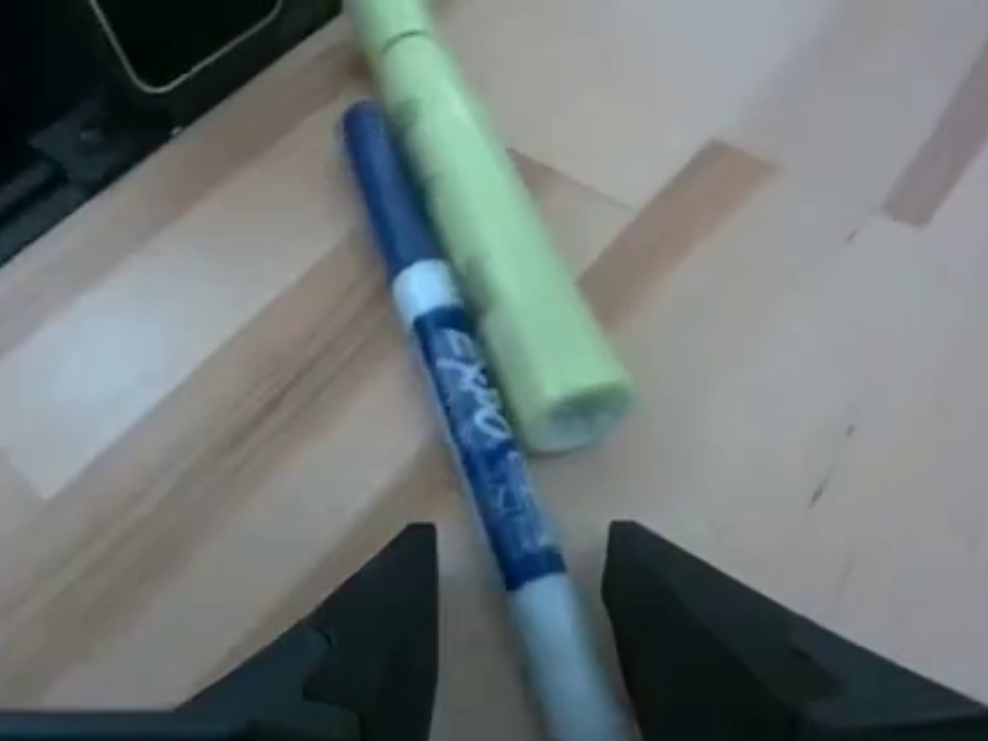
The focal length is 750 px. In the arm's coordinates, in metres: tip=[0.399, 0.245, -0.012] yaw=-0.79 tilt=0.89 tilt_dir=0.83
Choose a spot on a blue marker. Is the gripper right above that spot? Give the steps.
Blue marker: at (462, 395)
Spot straight below the gripper: (525, 546)
Gap right in the picture ≈ -0.008 m
Gap up in the picture ≈ 0.018 m
Picture right, in the arm's axes = (cos(yaw), sin(yaw)) = (cos(-0.79), sin(-0.79)) = (0.704, -0.710)
Picture up, in the arm's axes = (-sin(yaw), cos(yaw)) = (0.710, 0.704)
Move = gap right × picture right + gap up × picture up = -0.008 × (0.704, -0.710) + 0.018 × (0.710, 0.704) = (0.007, 0.018) m
New position = tip + move = (0.399, 0.245) + (0.007, 0.018) = (0.406, 0.263) m
Distance to move = √(0.007² + 0.018²) = 0.019 m
Lined up (within 0.02 m)? 0.019 < 0.02, so yes
